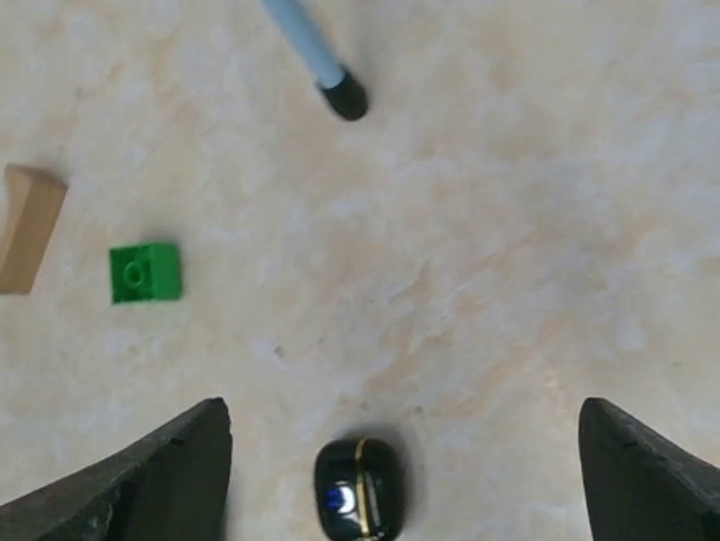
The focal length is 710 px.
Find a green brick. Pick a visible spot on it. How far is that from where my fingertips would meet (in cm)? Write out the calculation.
Where the fingertips would meet: at (405, 410), depth ≈ 14.9 cm
Green brick: at (147, 279), depth ≈ 38.0 cm
Ahead = object depth - fingertip depth = 38.0 - 14.9 = 23.1 cm
Right of the fingertips ≈ -14.6 cm
Down from the fingertips ≈ -3.9 cm
Straight-line distance = √(ahead² + right² + down²) = √(23.1² + (-14.6)² + (-3.9)²) = 27.6 cm
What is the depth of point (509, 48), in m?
0.33
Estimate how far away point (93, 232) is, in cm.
41.9
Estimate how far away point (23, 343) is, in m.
0.44
